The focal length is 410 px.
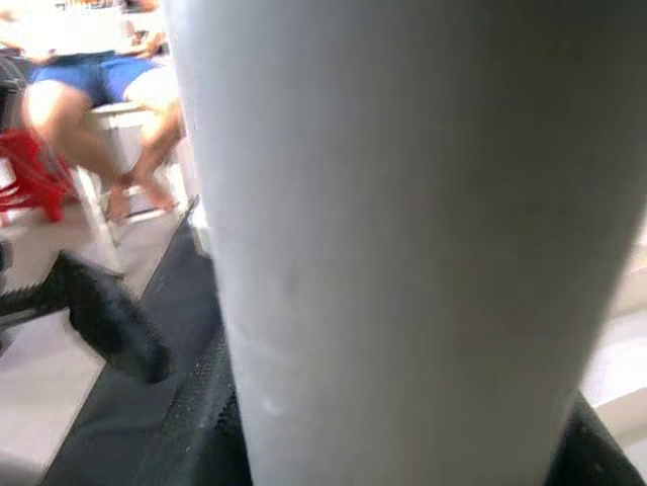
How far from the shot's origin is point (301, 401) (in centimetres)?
6.1

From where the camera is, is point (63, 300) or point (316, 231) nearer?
point (316, 231)

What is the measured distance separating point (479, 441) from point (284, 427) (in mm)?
30

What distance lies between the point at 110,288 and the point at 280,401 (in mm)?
110

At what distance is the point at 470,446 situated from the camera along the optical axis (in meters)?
0.062

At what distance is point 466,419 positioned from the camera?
0.060 meters

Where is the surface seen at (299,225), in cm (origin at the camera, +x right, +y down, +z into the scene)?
(-0.3, -0.2, 5.1)

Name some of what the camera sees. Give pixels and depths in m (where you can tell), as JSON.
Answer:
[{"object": "person", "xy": [102, 82]}, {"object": "leg", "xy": [404, 233], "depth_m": 0.049}]

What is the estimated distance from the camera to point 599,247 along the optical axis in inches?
2.04

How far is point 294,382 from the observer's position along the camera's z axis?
0.197 ft

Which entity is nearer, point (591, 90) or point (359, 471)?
point (591, 90)

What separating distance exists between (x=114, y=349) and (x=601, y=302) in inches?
5.63

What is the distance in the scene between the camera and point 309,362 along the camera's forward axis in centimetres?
5.8

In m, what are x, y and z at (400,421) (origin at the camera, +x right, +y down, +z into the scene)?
(0.011, 0.027, 0.060)

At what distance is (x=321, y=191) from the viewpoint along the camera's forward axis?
48mm

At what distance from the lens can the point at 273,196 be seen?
0.051 meters

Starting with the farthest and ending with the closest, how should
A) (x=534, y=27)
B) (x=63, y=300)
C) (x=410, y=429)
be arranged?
(x=63, y=300) > (x=410, y=429) > (x=534, y=27)

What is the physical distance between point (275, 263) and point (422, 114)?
0.085 feet
